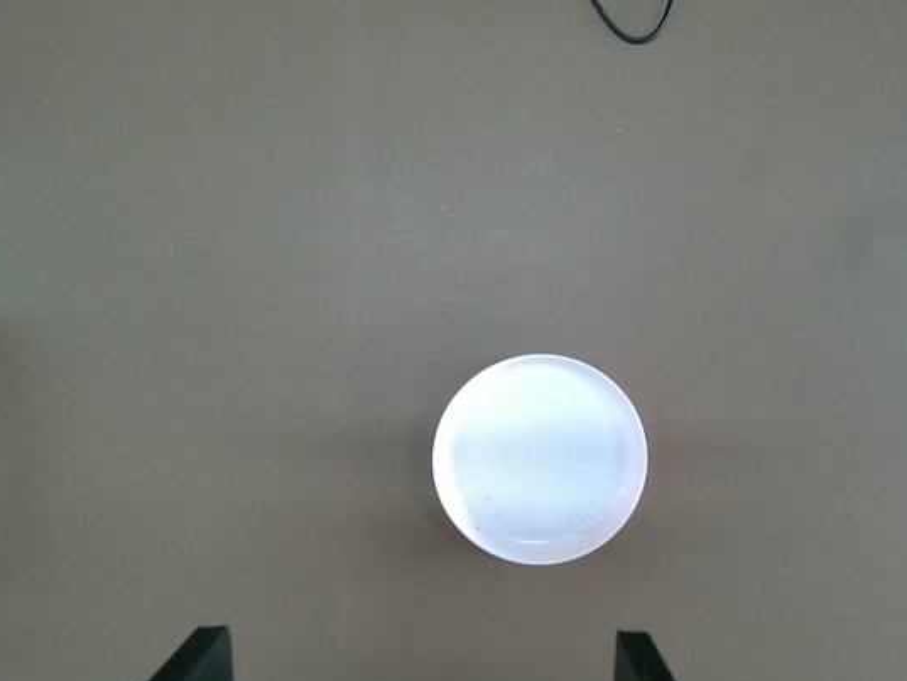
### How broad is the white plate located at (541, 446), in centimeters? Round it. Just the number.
18

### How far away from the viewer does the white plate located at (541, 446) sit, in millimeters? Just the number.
578

